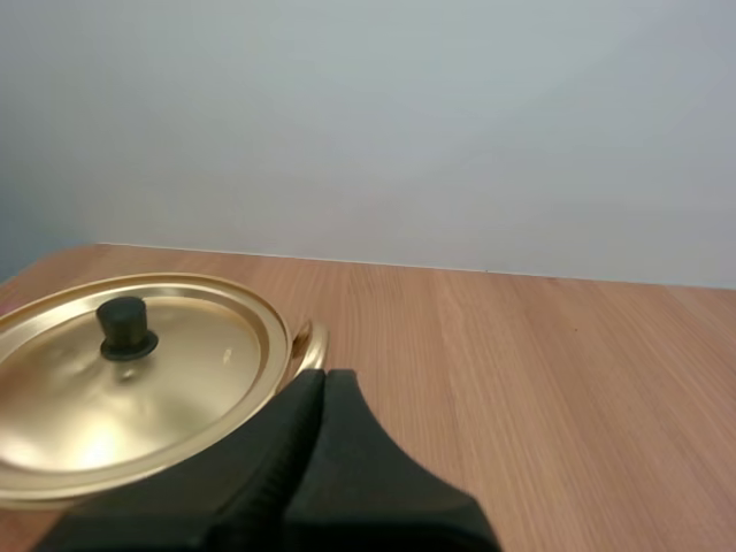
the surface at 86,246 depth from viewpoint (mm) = 501
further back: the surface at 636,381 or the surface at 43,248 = surface at 43,248
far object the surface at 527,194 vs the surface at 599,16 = surface at 527,194
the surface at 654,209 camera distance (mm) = 466
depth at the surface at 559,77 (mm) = 408
